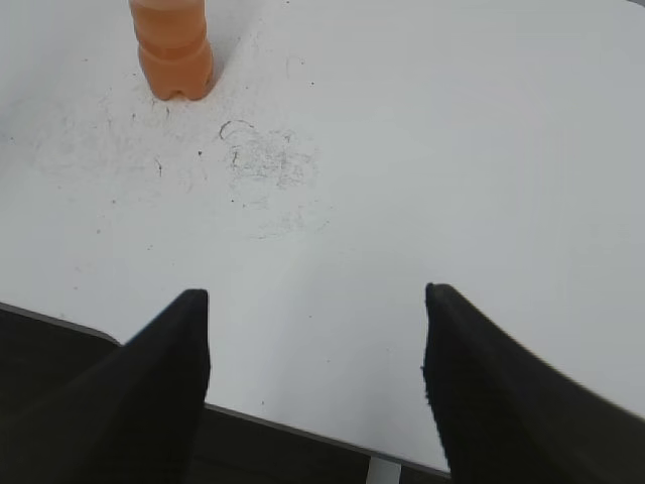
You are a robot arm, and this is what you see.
How far is the point at <492, 381> away from the point at <122, 363> (mm)? Roughly is fine.
61 mm

Find the distance between the point at <122, 363> and the camera. Give it in mm. Roughly is fine.
85 mm

How far from the point at <614, 272> is the point at <330, 285> (mm)? Roughly is fine.
222 mm

Compare the depth of the point at <614, 272> and the point at <98, 46>; which is closer to the camera?
the point at <614, 272>

How far is the point at <492, 381> from where the picture was taken (mm)? Roughly is fine.
79 mm

So how much further back is the point at <543, 214> than the point at <330, 285>, then (mm)? Roughly is fine.
53 mm

Estimate the camera's range to the point at <561, 275>. Give it in mm. Roughly is fine.
379 mm

